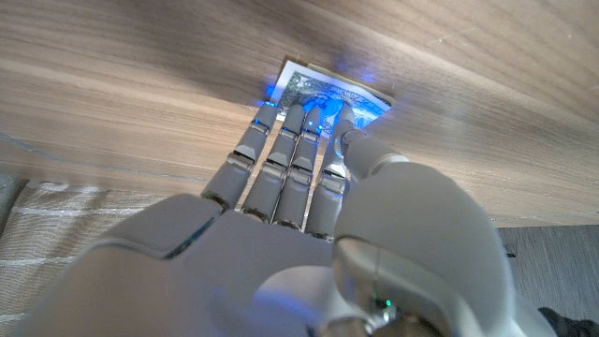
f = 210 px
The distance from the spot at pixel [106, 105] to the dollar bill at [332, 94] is 17.6 cm.
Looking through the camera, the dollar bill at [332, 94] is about 13.2 cm away.
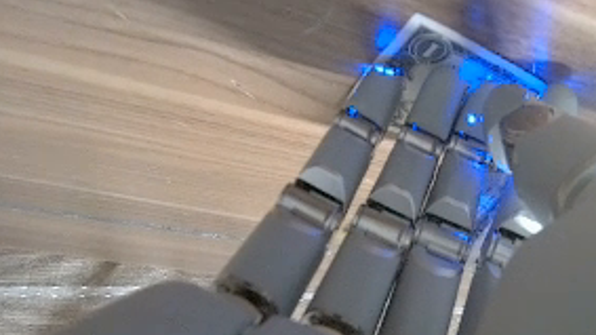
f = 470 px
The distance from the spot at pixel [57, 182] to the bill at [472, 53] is 31.7 cm.
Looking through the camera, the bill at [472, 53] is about 13.7 cm away.
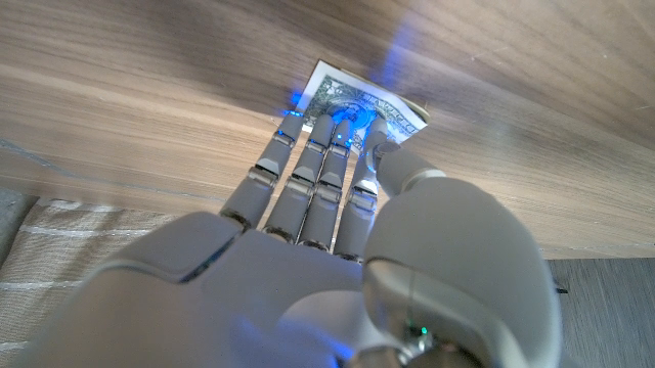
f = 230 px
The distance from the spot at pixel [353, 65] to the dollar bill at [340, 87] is 1.4 cm.
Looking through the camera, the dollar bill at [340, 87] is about 12.8 cm away.
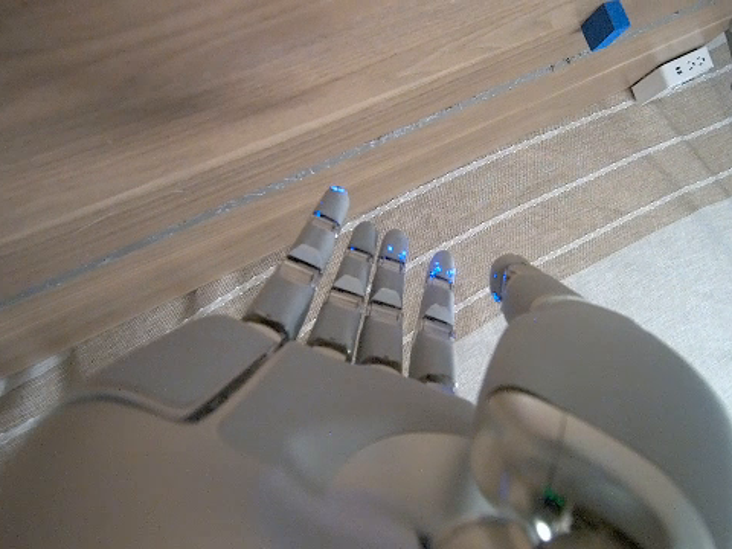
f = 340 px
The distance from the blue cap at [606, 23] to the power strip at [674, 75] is 57.4 cm.
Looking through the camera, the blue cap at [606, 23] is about 29.2 cm away.
